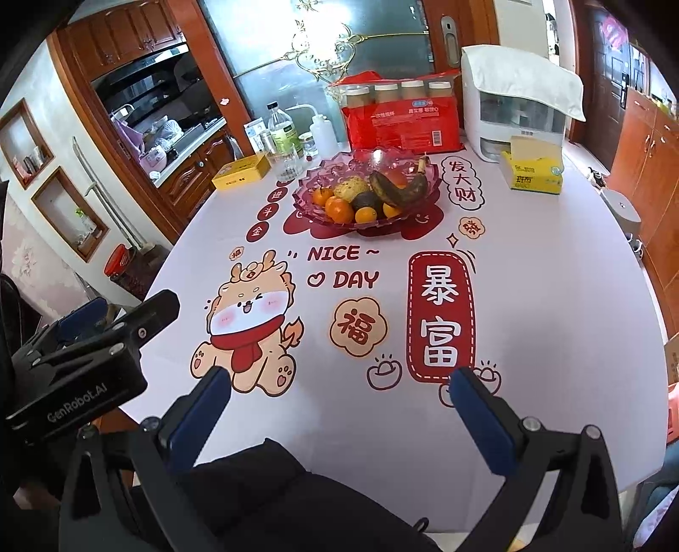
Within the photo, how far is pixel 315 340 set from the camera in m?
0.362

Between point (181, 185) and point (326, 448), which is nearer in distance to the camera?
point (326, 448)

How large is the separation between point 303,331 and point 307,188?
28.8 centimetres

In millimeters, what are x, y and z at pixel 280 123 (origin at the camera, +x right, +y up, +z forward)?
(-173, 488, 622)

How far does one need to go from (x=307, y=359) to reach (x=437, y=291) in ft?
0.682

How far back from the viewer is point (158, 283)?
21.83 inches

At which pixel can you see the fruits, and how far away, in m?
[364, 197], 0.411 m

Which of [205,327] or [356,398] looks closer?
[356,398]

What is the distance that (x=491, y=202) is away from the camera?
43.0cm

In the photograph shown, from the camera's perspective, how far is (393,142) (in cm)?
54.1

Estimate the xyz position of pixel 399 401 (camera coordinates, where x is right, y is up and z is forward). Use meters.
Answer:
(0.071, -0.131, 0.289)

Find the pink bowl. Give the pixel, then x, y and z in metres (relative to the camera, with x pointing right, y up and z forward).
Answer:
(314, 187), at (-0.054, 0.216, 0.499)

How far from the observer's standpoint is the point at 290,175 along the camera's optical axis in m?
0.633

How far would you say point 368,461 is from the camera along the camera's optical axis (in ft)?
0.837

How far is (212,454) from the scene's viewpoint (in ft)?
0.959

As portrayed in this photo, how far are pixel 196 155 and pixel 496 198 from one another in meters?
1.764

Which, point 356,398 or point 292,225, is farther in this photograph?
point 292,225

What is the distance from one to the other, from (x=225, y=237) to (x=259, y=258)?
0.507 feet

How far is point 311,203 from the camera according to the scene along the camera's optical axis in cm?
47.1
